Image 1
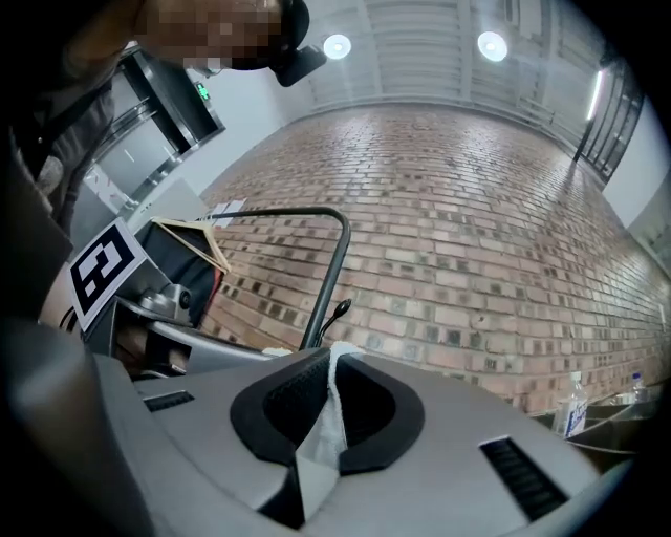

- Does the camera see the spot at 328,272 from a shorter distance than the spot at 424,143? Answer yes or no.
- Yes
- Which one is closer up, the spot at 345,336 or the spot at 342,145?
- Pretty sure it's the spot at 345,336.
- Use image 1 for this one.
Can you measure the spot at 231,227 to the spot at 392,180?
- That's roughly 105.4 cm.
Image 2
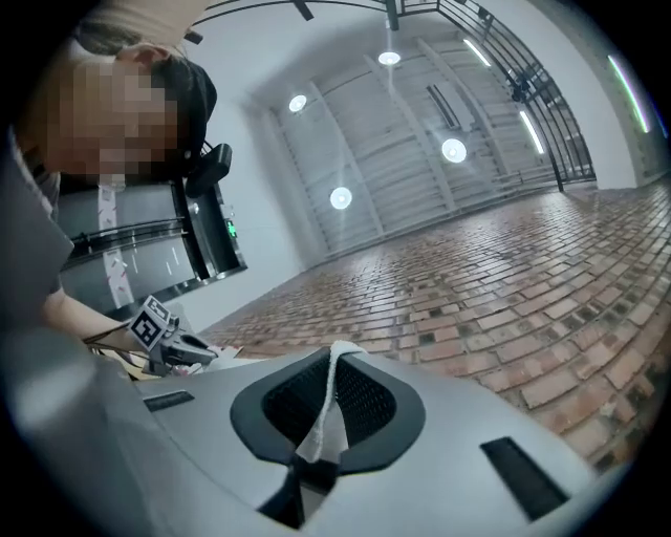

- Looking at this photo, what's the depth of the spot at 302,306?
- Roughly 114.6 cm from the viewpoint.
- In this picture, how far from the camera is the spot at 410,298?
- It's 65.7 cm away.
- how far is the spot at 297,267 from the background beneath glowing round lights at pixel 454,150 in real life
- Just about 439.5 cm.
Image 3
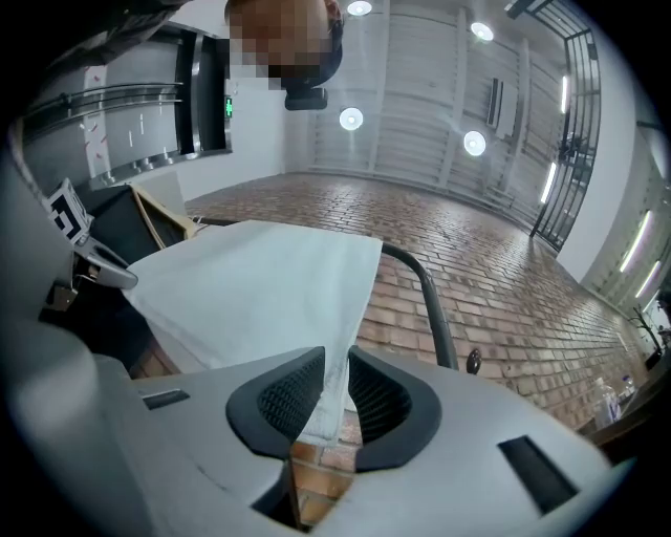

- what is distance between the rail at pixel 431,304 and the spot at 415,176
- About 471.4 cm, straight-line.
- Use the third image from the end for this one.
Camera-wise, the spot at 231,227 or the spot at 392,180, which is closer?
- The spot at 392,180 is closer to the camera.
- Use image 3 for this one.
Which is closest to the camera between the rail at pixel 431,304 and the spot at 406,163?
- The rail at pixel 431,304 is closest.
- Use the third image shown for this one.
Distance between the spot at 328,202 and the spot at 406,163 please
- It's about 362.0 cm.
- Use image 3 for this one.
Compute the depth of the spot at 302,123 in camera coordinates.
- It's 314.8 cm away.
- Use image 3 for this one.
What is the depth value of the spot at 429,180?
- Estimated at 365.4 cm.
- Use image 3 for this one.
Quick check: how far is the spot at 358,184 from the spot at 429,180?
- About 260.8 cm, straight-line.
